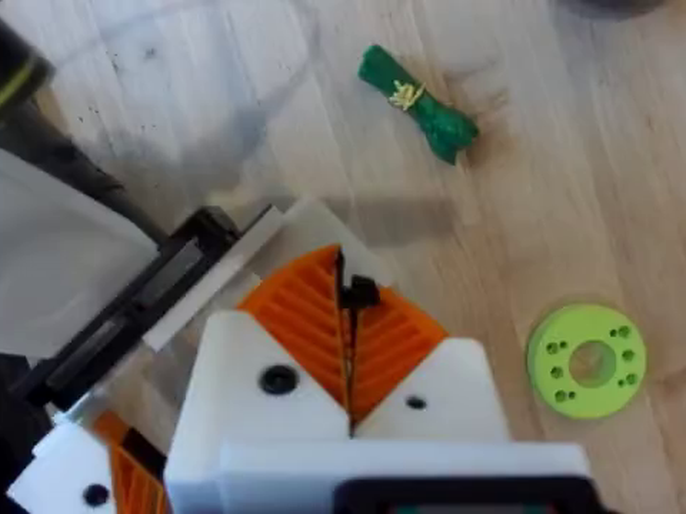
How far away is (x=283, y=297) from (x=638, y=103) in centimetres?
36.5

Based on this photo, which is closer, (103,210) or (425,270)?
(103,210)

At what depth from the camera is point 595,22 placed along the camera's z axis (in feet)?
1.295

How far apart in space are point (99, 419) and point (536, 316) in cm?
31.8

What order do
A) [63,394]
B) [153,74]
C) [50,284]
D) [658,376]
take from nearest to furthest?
[50,284], [63,394], [153,74], [658,376]

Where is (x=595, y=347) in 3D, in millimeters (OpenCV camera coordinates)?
(197, 71, 410)

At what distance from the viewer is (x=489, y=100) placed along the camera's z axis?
0.394 metres

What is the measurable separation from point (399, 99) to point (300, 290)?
240mm

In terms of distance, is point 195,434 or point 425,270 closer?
point 195,434

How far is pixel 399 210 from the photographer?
1.301 feet

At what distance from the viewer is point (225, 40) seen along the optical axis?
376 millimetres

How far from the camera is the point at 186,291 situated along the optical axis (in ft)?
0.651

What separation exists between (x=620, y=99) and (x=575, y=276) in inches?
5.56

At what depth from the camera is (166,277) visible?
19.8 centimetres

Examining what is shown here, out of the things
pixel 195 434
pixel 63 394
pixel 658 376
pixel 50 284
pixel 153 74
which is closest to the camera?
pixel 195 434

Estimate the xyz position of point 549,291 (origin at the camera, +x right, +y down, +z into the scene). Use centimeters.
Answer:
(16.2, 2.7, 41.2)

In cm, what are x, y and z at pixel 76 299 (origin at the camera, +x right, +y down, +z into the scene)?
(-9.0, 1.4, 17.6)

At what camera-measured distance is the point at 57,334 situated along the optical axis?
7.09 inches

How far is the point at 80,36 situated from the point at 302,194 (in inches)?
7.60

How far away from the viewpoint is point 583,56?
0.396m

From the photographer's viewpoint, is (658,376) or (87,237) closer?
(87,237)

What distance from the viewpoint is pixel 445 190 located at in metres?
0.398

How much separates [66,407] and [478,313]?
296mm
